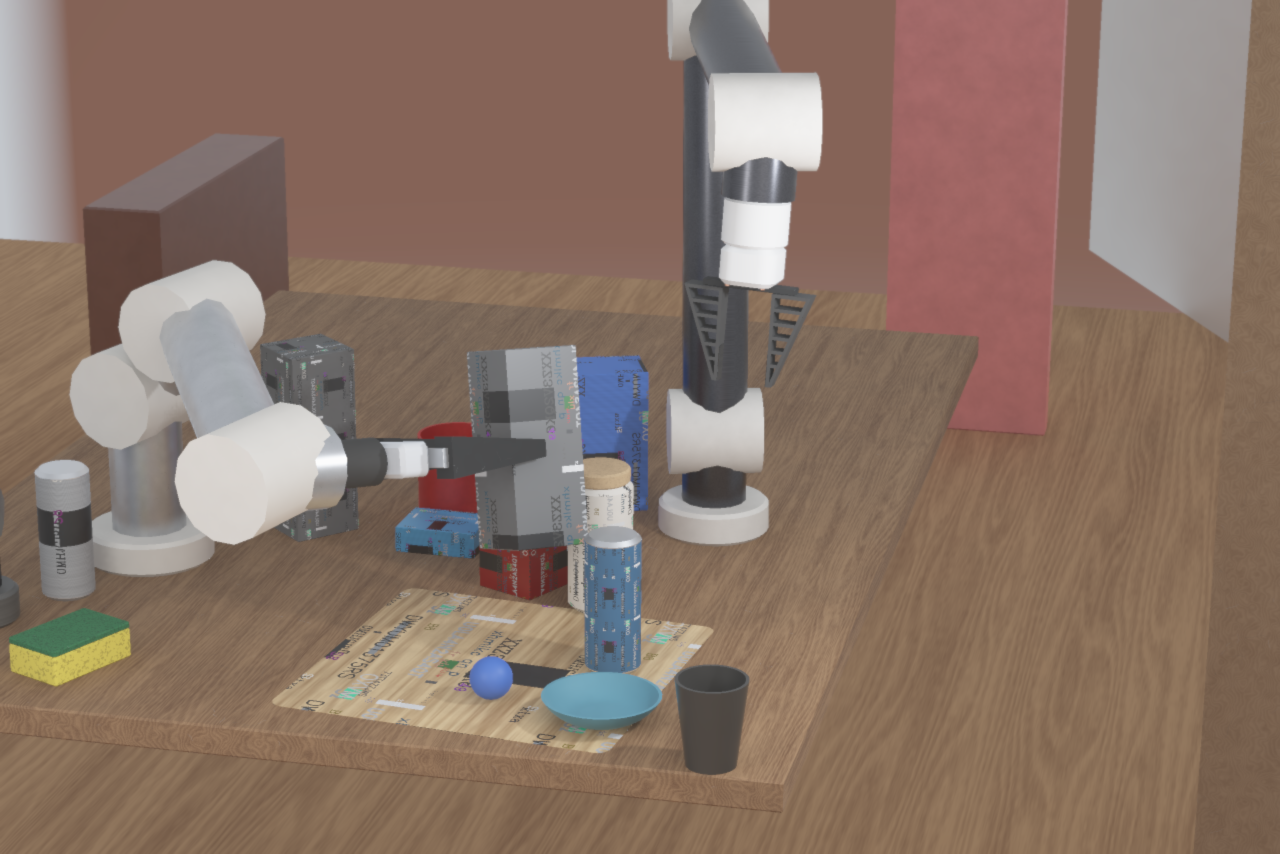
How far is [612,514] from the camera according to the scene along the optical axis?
284.0 centimetres

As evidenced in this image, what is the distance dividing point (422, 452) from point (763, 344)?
3.969ft

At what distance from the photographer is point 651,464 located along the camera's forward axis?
3.327 metres

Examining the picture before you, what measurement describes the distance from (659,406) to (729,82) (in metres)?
0.936

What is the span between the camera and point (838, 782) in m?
4.523

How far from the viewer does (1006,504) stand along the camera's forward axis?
5777mm

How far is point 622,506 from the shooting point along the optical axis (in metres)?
2.844

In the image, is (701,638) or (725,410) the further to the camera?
(725,410)

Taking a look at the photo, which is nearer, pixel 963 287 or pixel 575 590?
pixel 575 590

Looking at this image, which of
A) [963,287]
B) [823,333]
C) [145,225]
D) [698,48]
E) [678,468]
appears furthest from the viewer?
[963,287]

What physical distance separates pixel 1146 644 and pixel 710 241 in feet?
7.526

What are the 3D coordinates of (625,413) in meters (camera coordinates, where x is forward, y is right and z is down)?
(3.138, -0.016, -0.015)

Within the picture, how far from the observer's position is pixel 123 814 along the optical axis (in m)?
4.403

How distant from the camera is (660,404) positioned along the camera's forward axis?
3.547 metres

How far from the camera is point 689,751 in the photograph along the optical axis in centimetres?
252.0

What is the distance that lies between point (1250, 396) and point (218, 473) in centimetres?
169.9

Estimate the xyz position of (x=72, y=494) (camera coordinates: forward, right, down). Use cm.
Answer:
(287.3, -56.1, 6.7)
